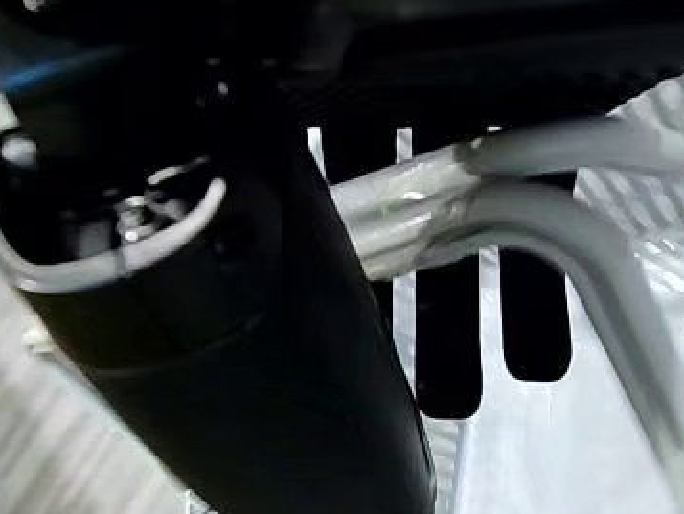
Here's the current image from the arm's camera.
Prompt: How far is the spot at pixel column 581, row 160 from me, looking through this camera?
[A] 5.7 cm
[B] 9.5 cm
[C] 3.4 cm
[D] 2.0 cm
Response: [B] 9.5 cm

Prompt: How much farther from the viewer is the spot at pixel column 108, row 442 than the spot at pixel column 600, row 45?
[A] 203.8 cm
[B] 112.9 cm
Response: [B] 112.9 cm

Prompt: Does the gap between the lens and the spot at pixel column 384, row 169 exceed 20 cm?
[A] Yes
[B] No
Response: [B] No

Prompt: I'd like the distance from the camera to the spot at pixel column 144, row 440.
[A] 6.6 cm
[B] 26.8 cm
[C] 13.3 cm
[D] 3.3 cm
Response: [A] 6.6 cm

Prompt: Find the distance between the spot at pixel column 127, row 323 and the camera.
[A] 3.6 cm
[B] 5.3 cm
Response: [B] 5.3 cm

Prompt: Estimate the camera's range to the spot at pixel column 338, row 94.
[A] 4.0 cm
[B] 11.9 cm
[C] 6.9 cm
Response: [C] 6.9 cm

